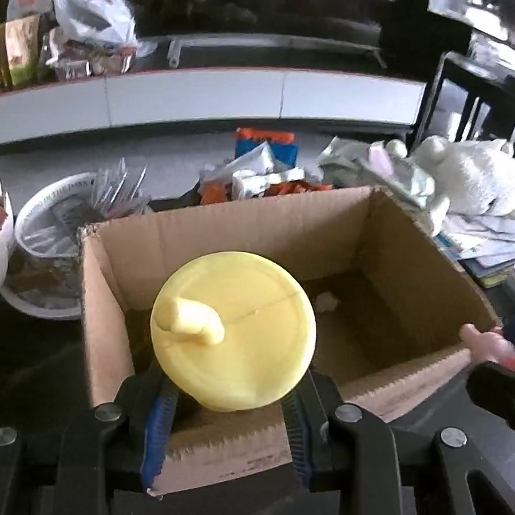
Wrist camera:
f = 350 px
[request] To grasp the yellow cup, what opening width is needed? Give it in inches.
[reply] 1.7 in
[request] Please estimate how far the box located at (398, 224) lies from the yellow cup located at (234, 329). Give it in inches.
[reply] 8.4 in
